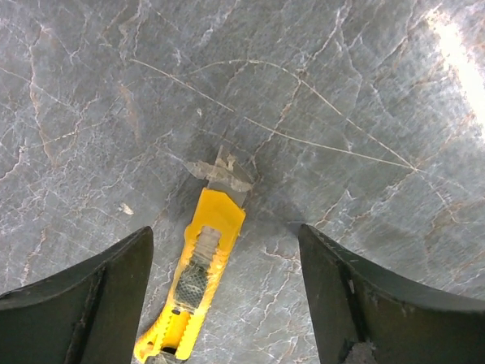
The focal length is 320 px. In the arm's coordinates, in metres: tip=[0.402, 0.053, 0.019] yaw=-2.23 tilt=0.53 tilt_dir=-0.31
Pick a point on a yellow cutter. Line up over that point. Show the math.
Yellow cutter: at (166, 345)
Spot straight below the gripper: (226, 234)
Offset right in the picture ≈ -0.037 m
Offset up in the picture ≈ -0.079 m
Picture right, in the arm's axes = (cos(yaw), sin(yaw)) = (cos(-2.23), sin(-2.23)) = (-0.612, -0.790)
Picture up, in the arm's axes = (-sin(yaw), cos(yaw)) = (0.790, -0.612)
Move = offset right × picture right + offset up × picture up = -0.037 × (-0.612, -0.790) + (-0.079) × (0.790, -0.612) = (-0.040, 0.078) m
Target = tip + move = (0.402, 0.053) + (-0.040, 0.078) = (0.362, 0.131) m
Length of the move = √((-0.040)² + 0.078²) = 0.088 m
Already lined up (within 0.02 m)? 0.088 ≥ 0.02, so no
